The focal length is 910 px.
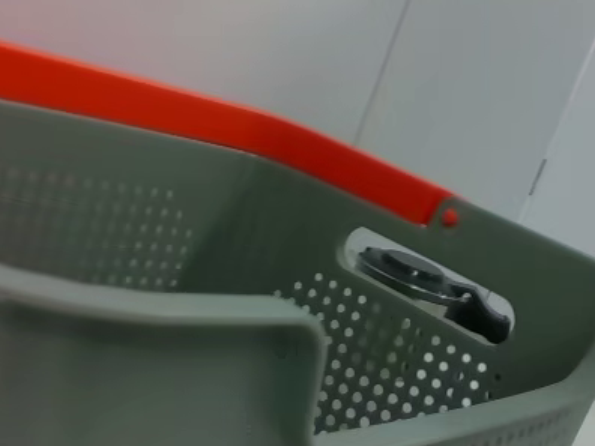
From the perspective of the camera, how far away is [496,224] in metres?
0.454

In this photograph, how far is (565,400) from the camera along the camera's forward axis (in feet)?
1.019

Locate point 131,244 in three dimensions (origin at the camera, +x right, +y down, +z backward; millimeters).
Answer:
(-85, 11, -478)

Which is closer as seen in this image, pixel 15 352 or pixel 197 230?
pixel 15 352

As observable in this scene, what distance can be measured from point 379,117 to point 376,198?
7.50 inches

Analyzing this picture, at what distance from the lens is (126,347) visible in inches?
5.92

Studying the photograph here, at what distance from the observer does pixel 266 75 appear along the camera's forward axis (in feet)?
1.846

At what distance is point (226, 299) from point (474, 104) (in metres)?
0.651

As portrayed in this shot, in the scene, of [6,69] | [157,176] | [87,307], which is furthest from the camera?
[157,176]

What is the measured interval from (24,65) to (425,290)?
30.9 cm

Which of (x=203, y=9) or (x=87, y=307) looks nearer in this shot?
(x=87, y=307)

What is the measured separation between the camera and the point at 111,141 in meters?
0.448

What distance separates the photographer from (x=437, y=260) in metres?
0.474

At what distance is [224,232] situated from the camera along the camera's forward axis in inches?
20.50

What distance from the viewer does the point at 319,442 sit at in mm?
203

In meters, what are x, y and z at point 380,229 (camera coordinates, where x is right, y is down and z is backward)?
(0.045, 0.003, -0.495)

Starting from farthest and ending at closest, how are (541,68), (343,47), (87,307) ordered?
(541,68)
(343,47)
(87,307)

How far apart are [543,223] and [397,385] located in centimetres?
54.0

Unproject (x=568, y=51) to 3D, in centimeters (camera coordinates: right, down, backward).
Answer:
(26.3, -16.6, -88.9)

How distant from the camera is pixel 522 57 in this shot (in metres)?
0.816

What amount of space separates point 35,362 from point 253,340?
0.134 ft

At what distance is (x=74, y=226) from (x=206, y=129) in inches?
3.48

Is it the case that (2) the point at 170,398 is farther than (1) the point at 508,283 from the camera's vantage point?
No
